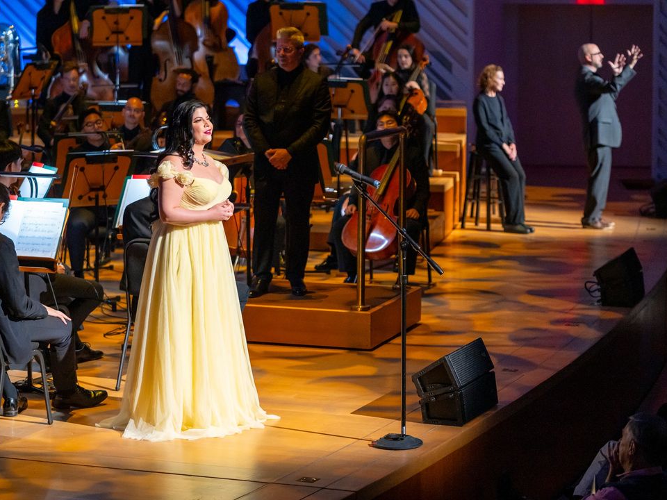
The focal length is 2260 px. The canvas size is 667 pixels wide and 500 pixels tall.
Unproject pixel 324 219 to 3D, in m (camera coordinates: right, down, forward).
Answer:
(-0.07, -0.25, 18.59)

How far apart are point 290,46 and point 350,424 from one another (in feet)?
11.0

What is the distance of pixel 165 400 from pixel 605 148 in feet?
36.1

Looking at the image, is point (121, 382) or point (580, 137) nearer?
point (121, 382)

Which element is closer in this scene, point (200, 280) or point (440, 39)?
point (200, 280)

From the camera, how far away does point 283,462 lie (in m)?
7.91

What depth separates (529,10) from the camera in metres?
29.9

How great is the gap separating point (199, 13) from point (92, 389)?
11323mm

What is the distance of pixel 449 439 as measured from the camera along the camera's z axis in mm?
8538

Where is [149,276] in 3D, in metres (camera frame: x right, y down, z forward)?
(-0.72, 0.10, 8.78)

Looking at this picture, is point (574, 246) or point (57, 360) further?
point (574, 246)

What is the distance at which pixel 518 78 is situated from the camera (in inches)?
1198

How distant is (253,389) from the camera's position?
29.9 feet

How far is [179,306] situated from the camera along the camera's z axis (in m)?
8.66

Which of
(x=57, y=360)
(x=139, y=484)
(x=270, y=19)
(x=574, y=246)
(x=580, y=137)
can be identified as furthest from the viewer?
(x=580, y=137)

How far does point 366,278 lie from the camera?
15.2 meters

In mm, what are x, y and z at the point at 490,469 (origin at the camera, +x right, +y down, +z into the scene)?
(651, 907, 9366)

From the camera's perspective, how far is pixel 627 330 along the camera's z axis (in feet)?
43.0

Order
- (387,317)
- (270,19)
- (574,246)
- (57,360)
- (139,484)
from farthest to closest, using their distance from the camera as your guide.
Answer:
1. (270,19)
2. (574,246)
3. (387,317)
4. (57,360)
5. (139,484)

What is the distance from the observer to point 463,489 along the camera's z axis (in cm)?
888

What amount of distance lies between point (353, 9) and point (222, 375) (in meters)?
17.1

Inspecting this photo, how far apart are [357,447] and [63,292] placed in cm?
259

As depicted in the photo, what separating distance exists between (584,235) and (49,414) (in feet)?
34.6
